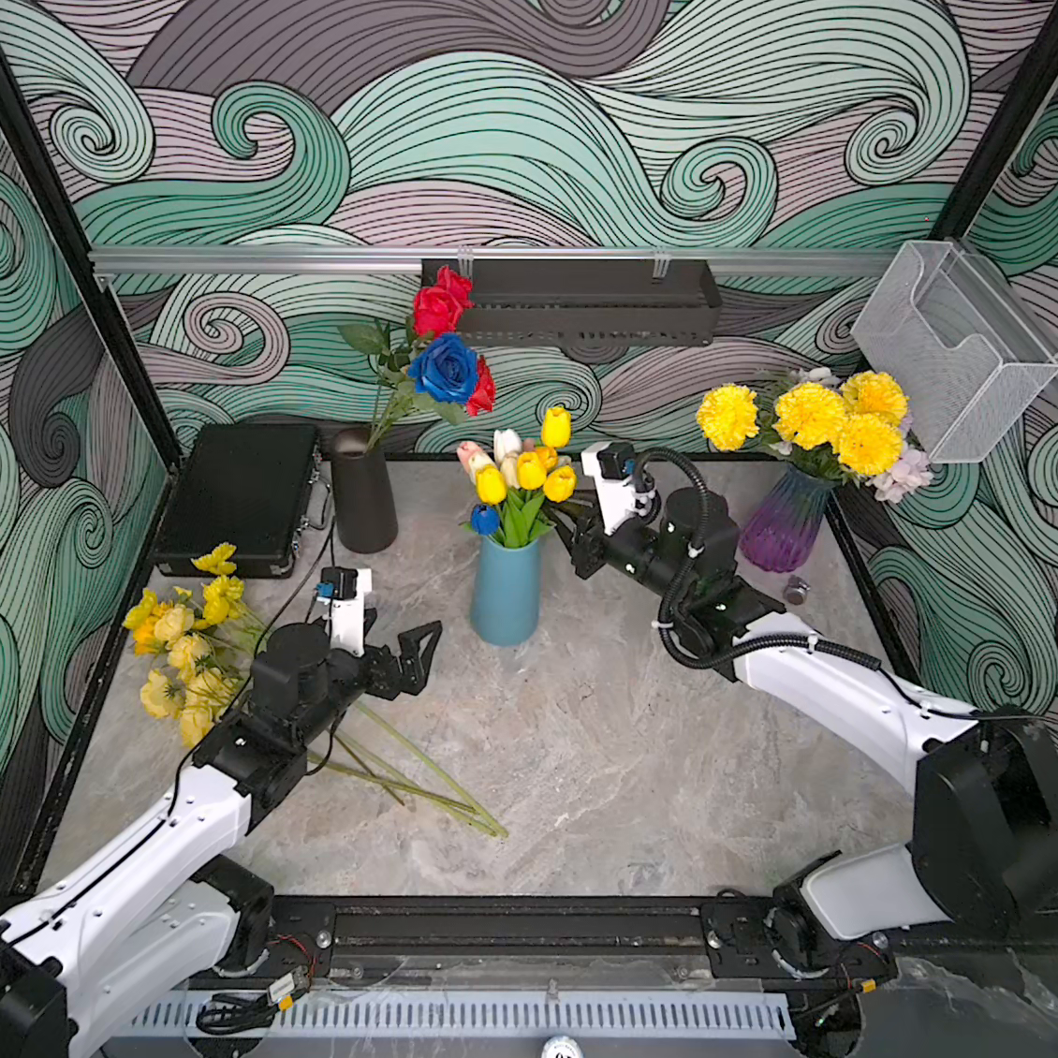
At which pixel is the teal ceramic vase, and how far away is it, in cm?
(506, 577), 87.3 cm
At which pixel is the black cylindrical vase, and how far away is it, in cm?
(360, 471), 98.0 cm
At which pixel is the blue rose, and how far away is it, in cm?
(447, 370), 70.4 cm
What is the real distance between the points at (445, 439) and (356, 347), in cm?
46.2
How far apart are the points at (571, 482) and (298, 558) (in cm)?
52.5
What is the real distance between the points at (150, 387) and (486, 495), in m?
0.705
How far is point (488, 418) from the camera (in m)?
1.218
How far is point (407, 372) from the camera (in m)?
0.716
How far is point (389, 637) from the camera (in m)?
1.004
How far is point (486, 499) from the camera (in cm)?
76.5
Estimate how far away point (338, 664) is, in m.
0.622
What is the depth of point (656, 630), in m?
0.655
